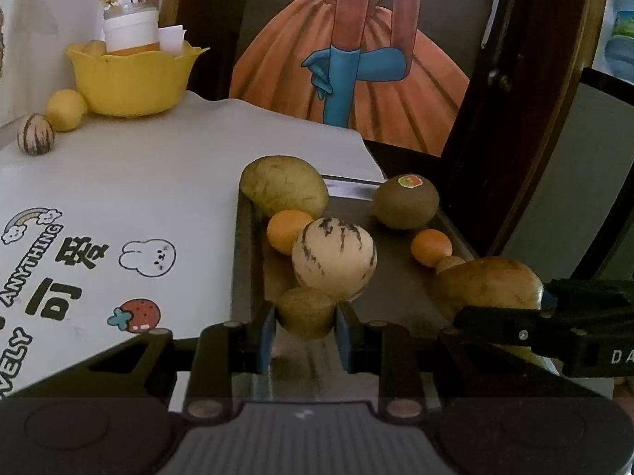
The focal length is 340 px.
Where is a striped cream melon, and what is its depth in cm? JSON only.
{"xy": [333, 258], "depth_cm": 19.0}
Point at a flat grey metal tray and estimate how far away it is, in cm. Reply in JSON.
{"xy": [247, 277], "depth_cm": 20.1}
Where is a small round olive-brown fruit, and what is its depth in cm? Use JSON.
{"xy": [306, 311], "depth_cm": 13.8}
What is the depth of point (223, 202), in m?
0.292
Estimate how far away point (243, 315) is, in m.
0.175
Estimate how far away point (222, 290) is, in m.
0.205
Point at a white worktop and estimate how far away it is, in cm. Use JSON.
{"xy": [141, 185], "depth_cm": 28.4}
